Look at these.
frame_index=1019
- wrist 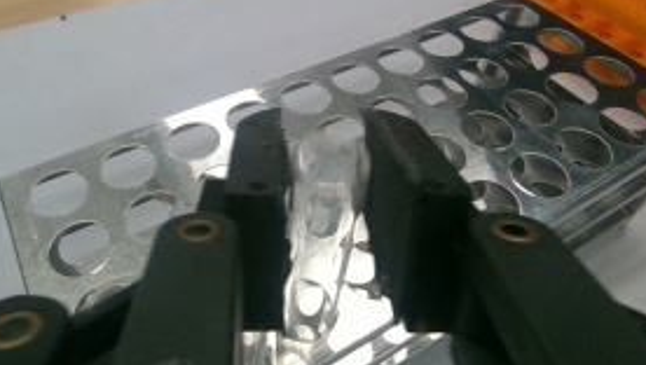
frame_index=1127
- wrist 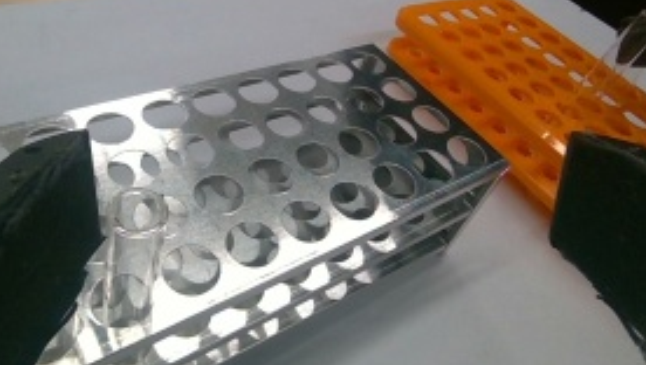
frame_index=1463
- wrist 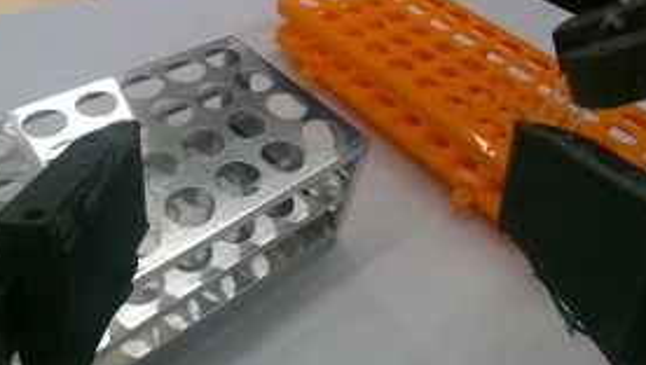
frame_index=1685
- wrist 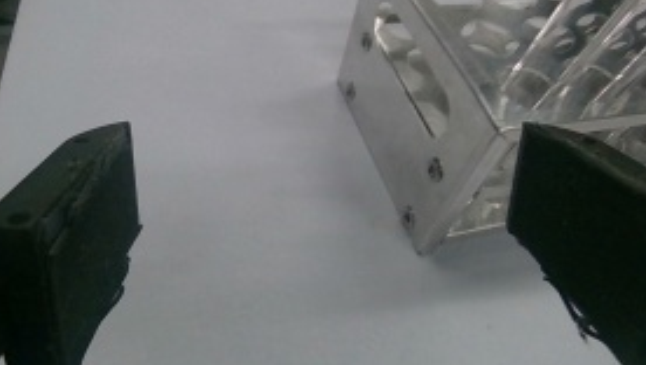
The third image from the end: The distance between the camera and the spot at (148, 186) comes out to 17.9 centimeters.
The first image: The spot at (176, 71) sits 30.7 centimeters from the camera.
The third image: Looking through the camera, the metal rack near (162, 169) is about 19.5 centimeters away.
